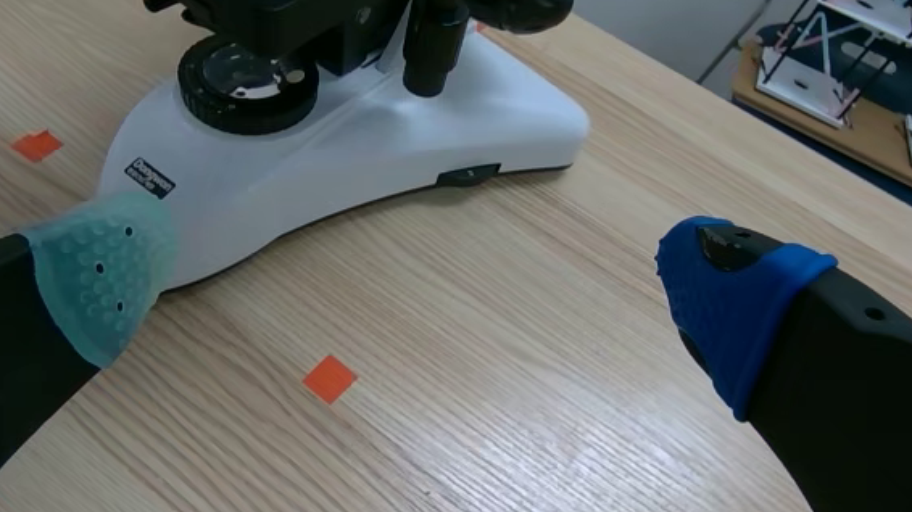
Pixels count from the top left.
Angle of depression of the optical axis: 54 degrees
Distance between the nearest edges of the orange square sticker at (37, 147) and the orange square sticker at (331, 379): 20 cm
